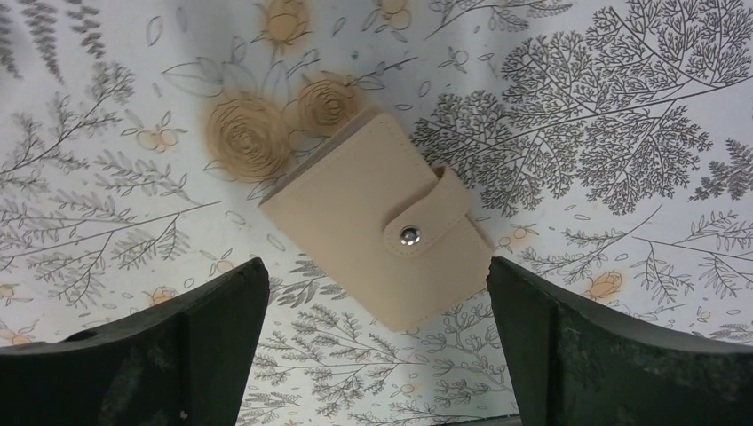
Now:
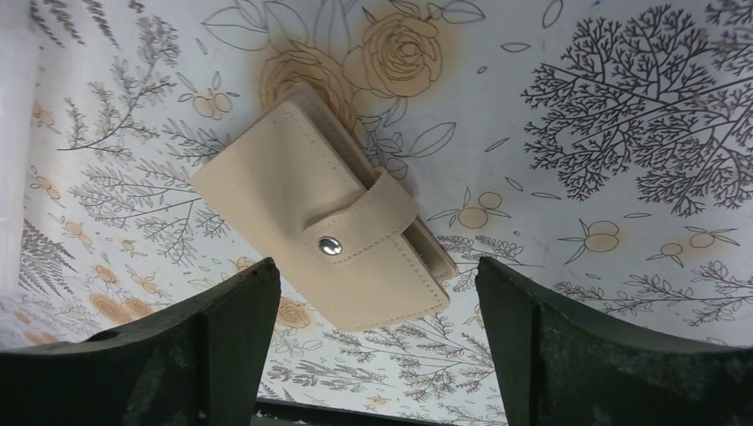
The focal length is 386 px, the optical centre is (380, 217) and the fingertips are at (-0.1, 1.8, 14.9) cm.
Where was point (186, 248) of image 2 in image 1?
[91, 284]
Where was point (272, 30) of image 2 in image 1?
[226, 82]
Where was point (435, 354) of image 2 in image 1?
[346, 360]
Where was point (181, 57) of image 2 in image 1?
[133, 97]
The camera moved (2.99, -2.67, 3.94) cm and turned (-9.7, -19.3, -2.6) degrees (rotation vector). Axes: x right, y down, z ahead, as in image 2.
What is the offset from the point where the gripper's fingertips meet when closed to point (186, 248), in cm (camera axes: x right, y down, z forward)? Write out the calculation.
Same point in image 1: (91, 284)
Lens distortion: small
Corrected for the turn = (91, 284) rotated by (9.7, 19.3, 2.6) degrees = (259, 204)
Shift in x = 259 - 186 = 73 px
Pixels from centre = 259 - 380 = -121 px
Depth = (focal length * move right - pixels from centre * move ahead) / shift = (386 * 2.99 - (-121) * 3.94) / 73 = (1154.14 - (-476.74)) / 73 = 1630.88 / 73 = 22.3 cm
Right of the camera = (x - centre x) * depth / focal length = (186 - 380) * 22.3 / 386 = -11.2 cm
Down from the camera = (y - centre y) * depth / focal length = (248 - 217) * 22.3 / 386 = 1.8 cm
From the fingertips = (right, down, depth) - fingertips = (-11.2, 1.8, 22.3) - (-0.1, 1.8, 14.9) = (-11.1, 0.0, 7.4) cm
Between the fingers? no
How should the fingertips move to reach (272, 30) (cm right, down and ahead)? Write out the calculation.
Same point in image 1: (226, 82)
Lens distortion: small
Corrected for the turn = (226, 82) rotated by (9.7, 19.3, 2.6) degrees = (365, 12)
Shift in x = 365 - 272 = 93 px
Pixels from centre = 365 - 380 = -15 px
Depth = (focal length * move right - pixels from centre * move ahead) / shift = (386 * 2.99 - (-15) * 3.94) / 93 = (1154.14 - (-59.1)) / 93 = 1213.24 / 93 = 13.0 cm
Right of the camera = (x - centre x) * depth / focal length = (272 - 380) * 13.0 / 386 = -3.6 cm
Down from the camera = (y - centre y) * depth / focal length = (30 - 217) * 13.0 / 386 = -6.3 cm
From the fingertips = (right, down, depth) - fingertips = (-3.6, -6.3, 13.0) - (-0.1, 1.8, 14.9) = (-3.5, -8.1, -1.9) cm
Between the fingers? no
